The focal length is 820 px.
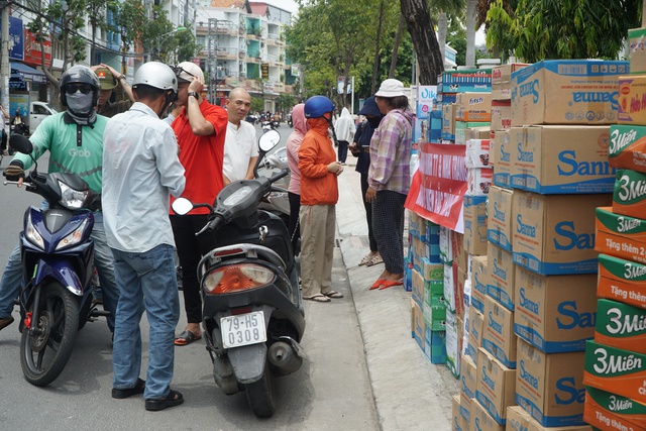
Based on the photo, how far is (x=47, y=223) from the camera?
5.13 meters

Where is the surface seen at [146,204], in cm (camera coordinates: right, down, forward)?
(-99, -6, 460)

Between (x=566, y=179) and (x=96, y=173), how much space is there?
3588 millimetres

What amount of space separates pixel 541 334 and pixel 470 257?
1433mm

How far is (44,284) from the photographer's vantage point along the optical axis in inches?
199

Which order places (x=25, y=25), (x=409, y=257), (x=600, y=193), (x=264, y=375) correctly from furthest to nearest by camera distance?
(x=25, y=25) → (x=409, y=257) → (x=264, y=375) → (x=600, y=193)

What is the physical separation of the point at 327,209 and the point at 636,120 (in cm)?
485

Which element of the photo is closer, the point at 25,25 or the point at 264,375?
the point at 264,375

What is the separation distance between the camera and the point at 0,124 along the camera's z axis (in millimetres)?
19906

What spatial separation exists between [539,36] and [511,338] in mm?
5262

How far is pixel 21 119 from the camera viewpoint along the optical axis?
28.5 meters

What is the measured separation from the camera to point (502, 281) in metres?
3.61

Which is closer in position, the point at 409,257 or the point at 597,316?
the point at 597,316

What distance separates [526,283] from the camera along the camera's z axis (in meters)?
3.30

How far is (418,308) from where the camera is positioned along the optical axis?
589cm

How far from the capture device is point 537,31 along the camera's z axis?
26.1 ft

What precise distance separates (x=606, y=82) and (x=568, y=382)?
46.2 inches

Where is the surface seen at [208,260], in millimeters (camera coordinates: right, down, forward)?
(-677, 269, 4844)

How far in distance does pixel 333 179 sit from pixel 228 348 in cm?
320

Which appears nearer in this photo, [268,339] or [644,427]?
[644,427]

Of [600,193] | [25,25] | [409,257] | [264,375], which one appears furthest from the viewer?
[25,25]

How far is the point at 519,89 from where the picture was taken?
3520 mm

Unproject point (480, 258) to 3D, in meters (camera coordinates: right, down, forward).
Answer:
(0.78, 0.21, 4.02)
